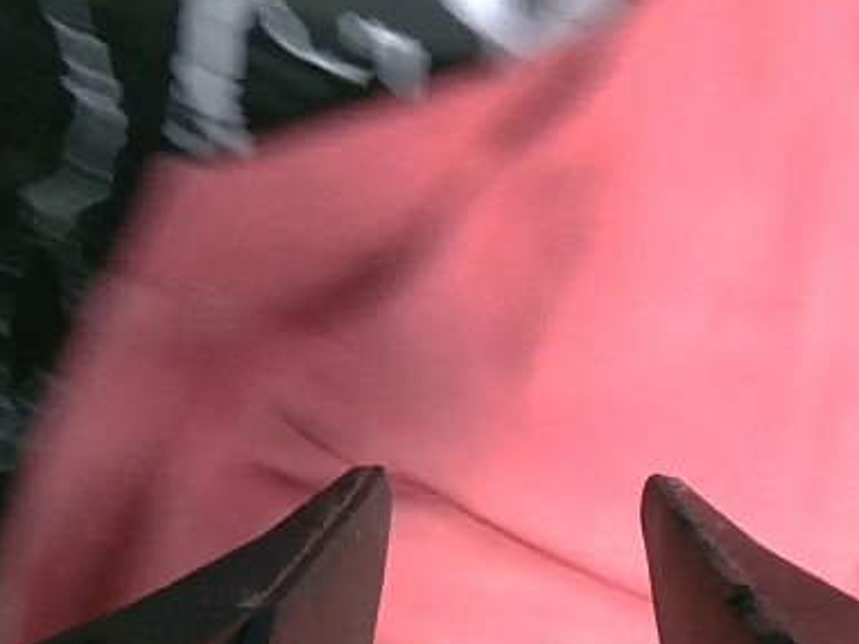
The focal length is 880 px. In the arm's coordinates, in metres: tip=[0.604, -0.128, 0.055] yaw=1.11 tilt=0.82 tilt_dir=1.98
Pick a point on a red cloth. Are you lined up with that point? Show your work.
Red cloth: pixel (776, 245)
Spot straight below the gripper: (439, 446)
Offset right in the image ≈ 0.094 m
Offset up in the image ≈ 0.033 m
Image right, in the arm's axes = (cos(yaw), sin(yaw)) = (cos(1.11), sin(1.11)) = (0.445, 0.896)
Image up, in the arm's axes = (-sin(yaw), cos(yaw)) = (-0.896, 0.445)
Move = offset right * image right + offset up * image up = 0.094 * (0.445, 0.896) + 0.033 * (-0.896, 0.445) = (0.012, 0.099) m
Goal = tip + move = (0.604, -0.128) + (0.012, 0.099) = (0.616, -0.029) m
Length of the move = sqrt(0.012^2 + 0.099^2) = 0.100 m
Lined up (within 0.02 m)? 0.100 >= 0.02, so no
